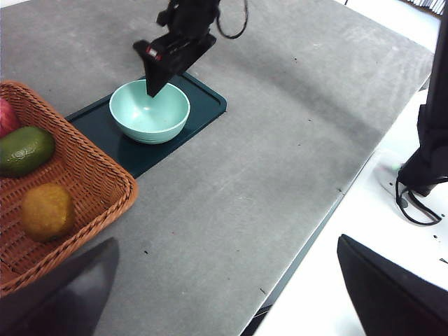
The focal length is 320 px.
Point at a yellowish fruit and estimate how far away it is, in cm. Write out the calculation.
Location: (46, 211)
Opposite edges: (40, 185), (53, 238)
Apparent span = sqrt((53 - 40)^2 + (238 - 185)^2) = 55 px
Actual span ≈ 6.6 cm
Depth = focal length * actual span / apparent span = 320 * 6.6 / 55 = 38.4 cm
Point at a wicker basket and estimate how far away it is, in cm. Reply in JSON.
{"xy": [92, 182], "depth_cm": 43.6}
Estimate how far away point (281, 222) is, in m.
0.473
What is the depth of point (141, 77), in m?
0.618
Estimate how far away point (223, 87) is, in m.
0.641
